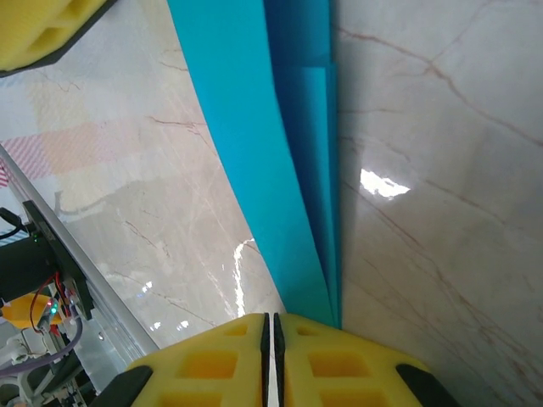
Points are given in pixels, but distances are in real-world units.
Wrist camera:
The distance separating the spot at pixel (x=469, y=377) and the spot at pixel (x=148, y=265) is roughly 146 mm.
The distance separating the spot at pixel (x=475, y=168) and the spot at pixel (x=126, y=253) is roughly 185 mm.
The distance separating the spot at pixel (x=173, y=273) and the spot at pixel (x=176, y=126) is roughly 72 mm.
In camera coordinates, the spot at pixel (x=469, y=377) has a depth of 58 mm.
